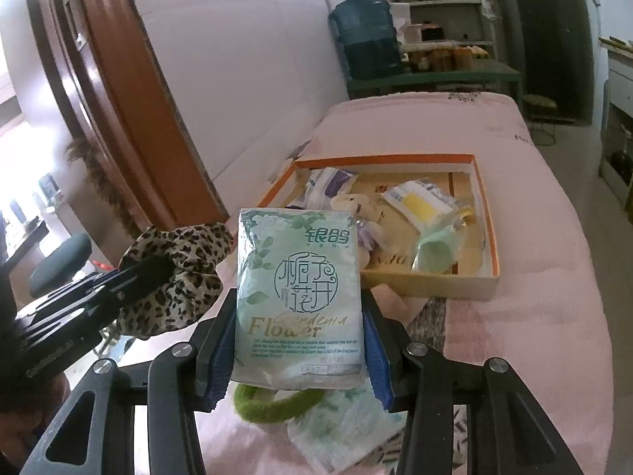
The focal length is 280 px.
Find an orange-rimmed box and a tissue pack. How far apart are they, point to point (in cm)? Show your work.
Orange-rimmed box: at (486, 225), depth ≈ 25.1 cm
Tissue pack: at (297, 298), depth ≈ 10.3 cm
Gap in the image plane ≈ 19.7 cm
Depth gap = 25.1 - 10.3 = 14.8 cm
Distance = √(gap in the image plane² + depth gap²) = √(19.7² + 14.8²) = 24.6 cm
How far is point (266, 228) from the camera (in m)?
0.118
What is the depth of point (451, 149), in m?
0.433
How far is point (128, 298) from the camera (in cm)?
13.3
